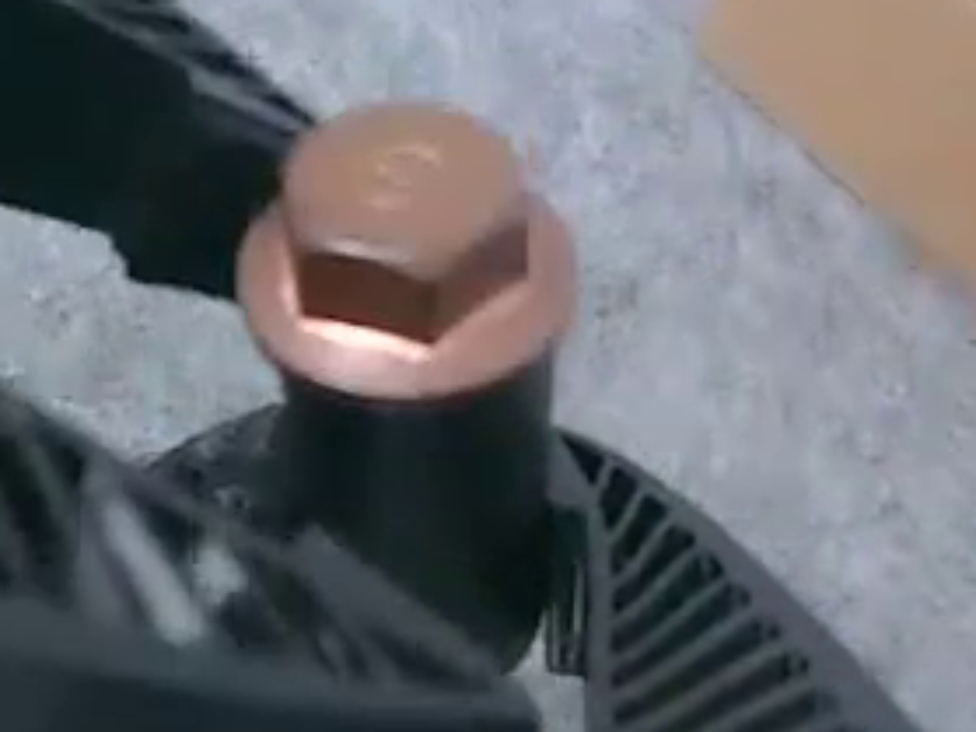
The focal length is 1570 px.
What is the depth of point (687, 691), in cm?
9.9
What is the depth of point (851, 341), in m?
0.344
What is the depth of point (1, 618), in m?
0.066
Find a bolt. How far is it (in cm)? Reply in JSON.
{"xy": [407, 197], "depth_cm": 9.6}
